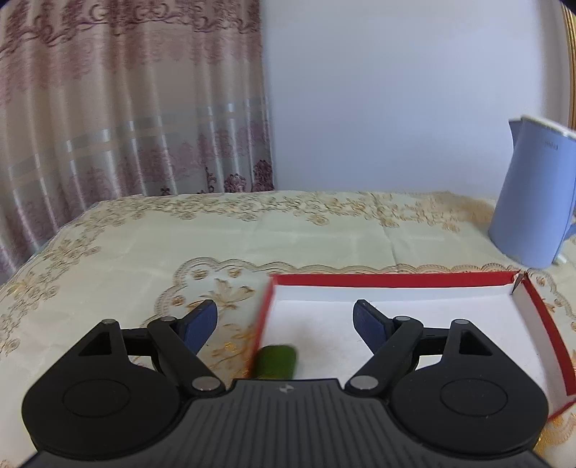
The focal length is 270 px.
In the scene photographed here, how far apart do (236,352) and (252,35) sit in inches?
48.69

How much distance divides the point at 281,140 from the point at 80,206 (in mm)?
897

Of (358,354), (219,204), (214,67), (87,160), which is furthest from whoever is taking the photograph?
(214,67)

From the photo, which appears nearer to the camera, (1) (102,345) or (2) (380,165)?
(1) (102,345)

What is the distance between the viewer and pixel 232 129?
107.0 centimetres

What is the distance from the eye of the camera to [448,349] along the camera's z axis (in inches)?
2.66

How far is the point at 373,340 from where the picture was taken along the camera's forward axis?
0.112 m

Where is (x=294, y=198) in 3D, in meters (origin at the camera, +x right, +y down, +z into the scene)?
(0.016, -0.078, 0.514)

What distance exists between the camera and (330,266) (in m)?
0.345

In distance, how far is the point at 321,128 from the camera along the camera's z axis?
1088 mm

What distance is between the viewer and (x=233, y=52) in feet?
2.980

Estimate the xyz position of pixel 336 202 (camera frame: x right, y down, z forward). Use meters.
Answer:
(0.095, -0.068, 0.497)

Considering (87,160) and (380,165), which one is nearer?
(87,160)

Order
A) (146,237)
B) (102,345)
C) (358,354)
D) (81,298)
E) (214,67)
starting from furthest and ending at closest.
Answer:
(214,67), (146,237), (81,298), (358,354), (102,345)

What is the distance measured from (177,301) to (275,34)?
1.155 m

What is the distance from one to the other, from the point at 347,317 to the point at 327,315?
2.1cm

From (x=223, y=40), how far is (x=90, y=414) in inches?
46.48

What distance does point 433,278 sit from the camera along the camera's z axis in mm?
262

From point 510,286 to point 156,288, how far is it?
45.7cm

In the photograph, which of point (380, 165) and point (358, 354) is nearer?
point (358, 354)

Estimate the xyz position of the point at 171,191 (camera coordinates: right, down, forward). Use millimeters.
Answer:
(-401, -169, 878)

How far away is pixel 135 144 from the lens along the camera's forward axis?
29.93 inches

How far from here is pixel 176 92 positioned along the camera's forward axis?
0.767 metres
